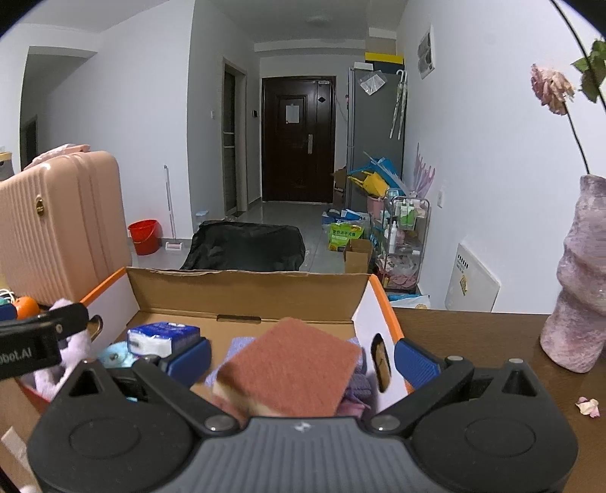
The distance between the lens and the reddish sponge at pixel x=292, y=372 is 0.16 metres.
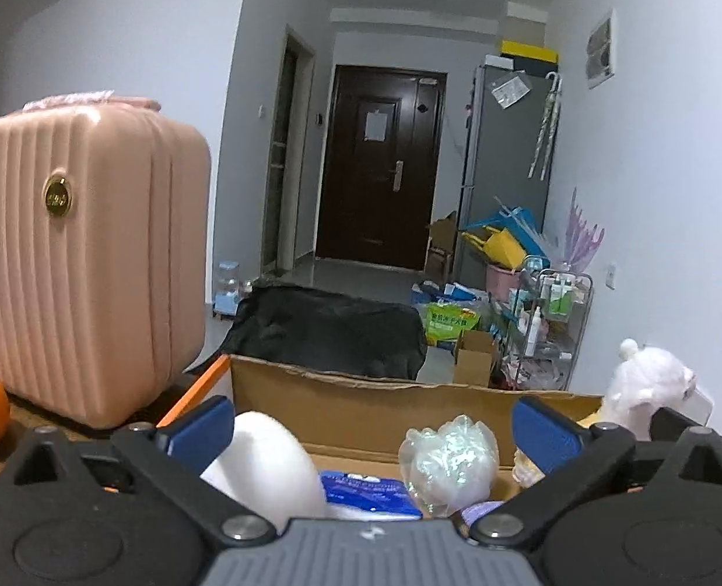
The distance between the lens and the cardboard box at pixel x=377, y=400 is 0.29 metres.
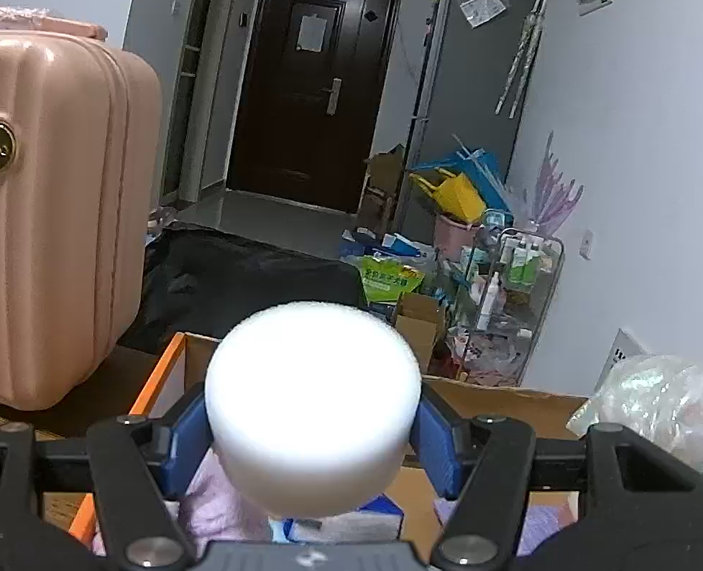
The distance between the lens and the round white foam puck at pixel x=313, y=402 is 0.13 metres.
